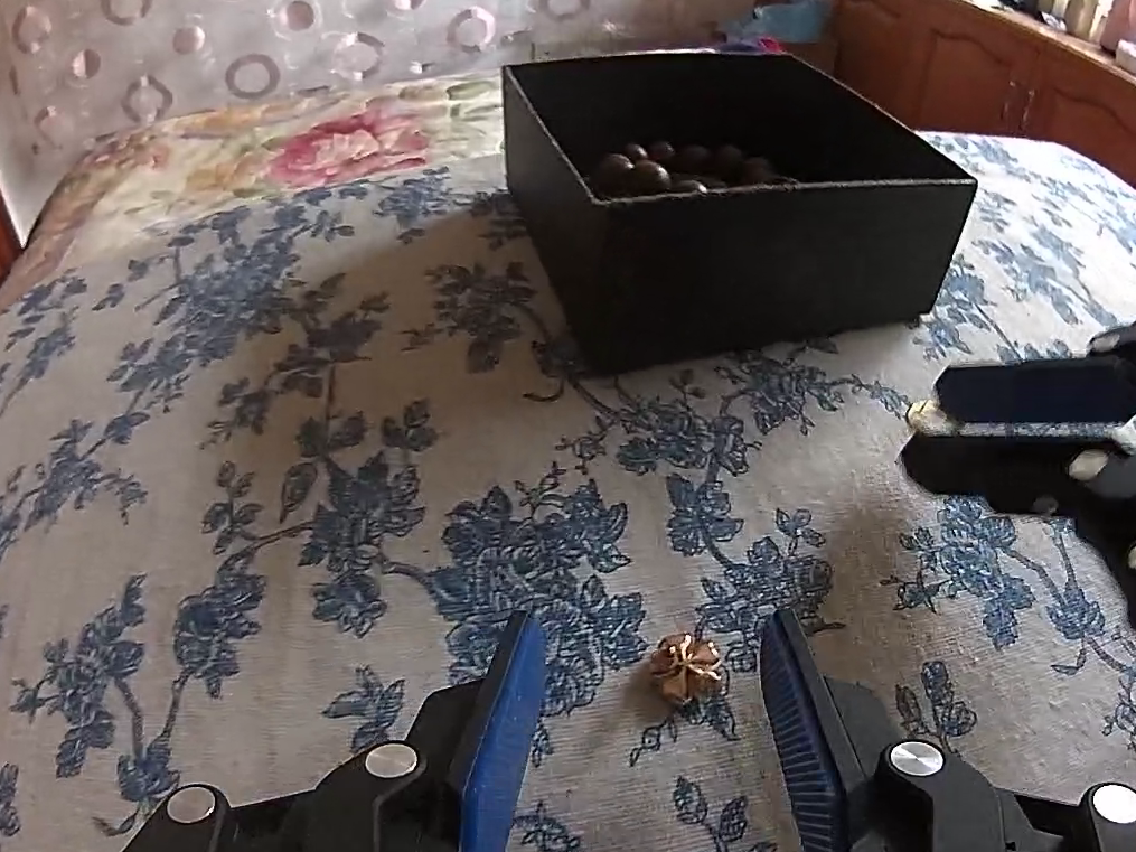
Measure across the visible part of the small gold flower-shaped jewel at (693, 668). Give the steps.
Real size ≈ 1.5 cm
Opposite edges: (650, 668), (720, 668)
Apparent size = 720 - 650 = 70 px
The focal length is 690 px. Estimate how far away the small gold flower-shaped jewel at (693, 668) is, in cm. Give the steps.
Distance from the camera = focal length * real size / apparent size = 690 * 1.5 / 70 = 14.8 cm
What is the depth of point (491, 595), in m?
0.150
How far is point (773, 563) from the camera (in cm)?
16.1
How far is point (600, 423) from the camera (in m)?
0.187
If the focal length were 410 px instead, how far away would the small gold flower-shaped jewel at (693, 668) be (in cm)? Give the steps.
Distance from the camera = focal length * real size / apparent size = 410 * 1.5 / 70 = 8.8 cm
